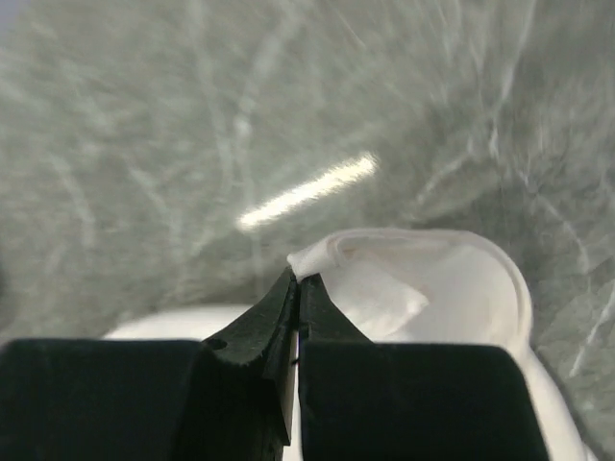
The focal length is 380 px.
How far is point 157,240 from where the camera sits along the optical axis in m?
0.433

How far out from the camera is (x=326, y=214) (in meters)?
0.339

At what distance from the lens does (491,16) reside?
0.257 m

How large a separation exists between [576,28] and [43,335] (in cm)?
73.8

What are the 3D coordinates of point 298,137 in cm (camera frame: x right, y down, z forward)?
(-1.5, -8.1, 33.4)

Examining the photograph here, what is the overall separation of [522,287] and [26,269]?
0.649 metres

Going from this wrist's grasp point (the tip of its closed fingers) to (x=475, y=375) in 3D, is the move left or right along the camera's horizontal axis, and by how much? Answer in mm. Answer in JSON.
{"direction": "right", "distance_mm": 19}

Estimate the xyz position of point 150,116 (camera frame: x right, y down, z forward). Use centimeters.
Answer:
(-17.5, -11.9, 39.9)

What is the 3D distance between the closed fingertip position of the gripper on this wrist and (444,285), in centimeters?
18.2

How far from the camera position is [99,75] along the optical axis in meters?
0.417

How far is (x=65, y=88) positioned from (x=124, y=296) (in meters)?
0.260

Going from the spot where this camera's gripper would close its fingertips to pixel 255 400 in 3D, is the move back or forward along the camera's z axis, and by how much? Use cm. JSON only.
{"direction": "back", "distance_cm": 9.7}

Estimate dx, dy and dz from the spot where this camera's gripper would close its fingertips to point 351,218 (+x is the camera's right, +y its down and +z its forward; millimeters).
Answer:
(37, -28, 181)

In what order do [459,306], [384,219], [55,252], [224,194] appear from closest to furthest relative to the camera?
[459,306]
[384,219]
[224,194]
[55,252]

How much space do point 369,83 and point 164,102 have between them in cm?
21.7

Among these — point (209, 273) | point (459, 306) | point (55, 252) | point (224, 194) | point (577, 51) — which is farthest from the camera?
point (55, 252)

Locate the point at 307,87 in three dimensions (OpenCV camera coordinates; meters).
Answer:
(-0.006, -0.121, 0.321)

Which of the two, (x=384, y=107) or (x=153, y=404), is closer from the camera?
(x=153, y=404)

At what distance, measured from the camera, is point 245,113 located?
13.83 inches

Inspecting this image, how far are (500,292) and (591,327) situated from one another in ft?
0.215

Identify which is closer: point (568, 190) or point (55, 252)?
point (568, 190)

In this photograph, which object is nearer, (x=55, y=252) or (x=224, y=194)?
(x=224, y=194)

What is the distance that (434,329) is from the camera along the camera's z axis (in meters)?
0.296

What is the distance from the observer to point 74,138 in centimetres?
45.5

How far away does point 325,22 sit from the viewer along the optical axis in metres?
0.304

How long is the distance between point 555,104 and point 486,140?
4.8 cm

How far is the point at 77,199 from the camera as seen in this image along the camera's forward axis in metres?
0.477
